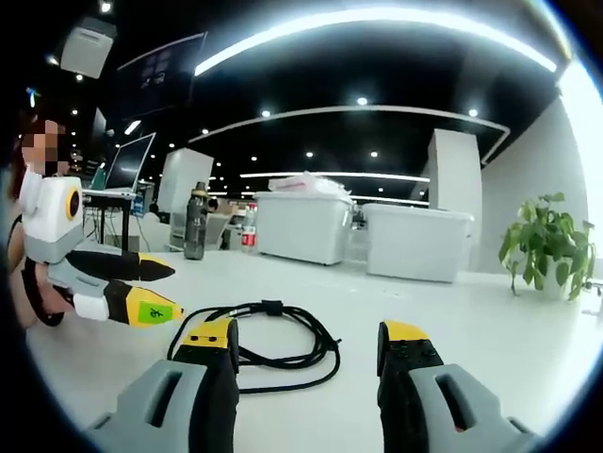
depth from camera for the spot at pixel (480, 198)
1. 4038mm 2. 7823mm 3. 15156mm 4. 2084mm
4.
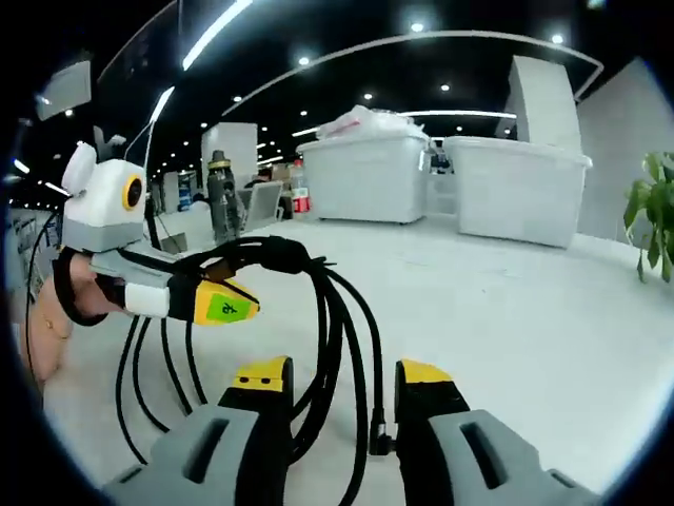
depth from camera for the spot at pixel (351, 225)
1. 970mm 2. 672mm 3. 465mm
2.
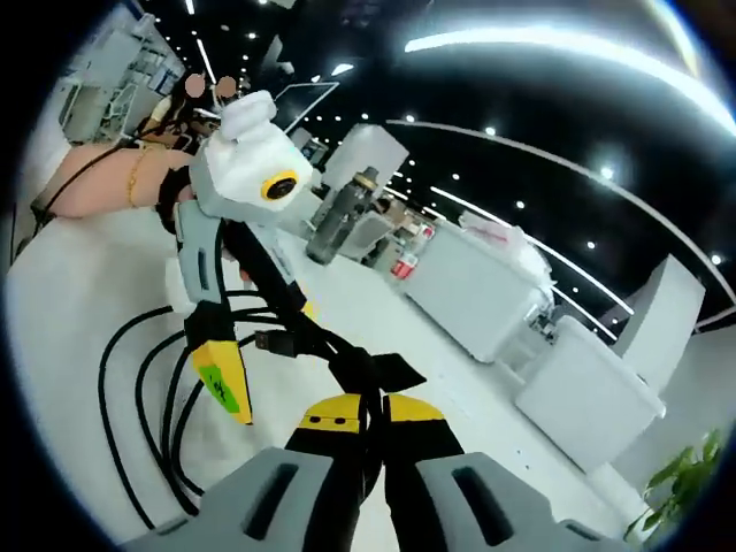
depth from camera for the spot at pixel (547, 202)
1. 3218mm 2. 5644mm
1.
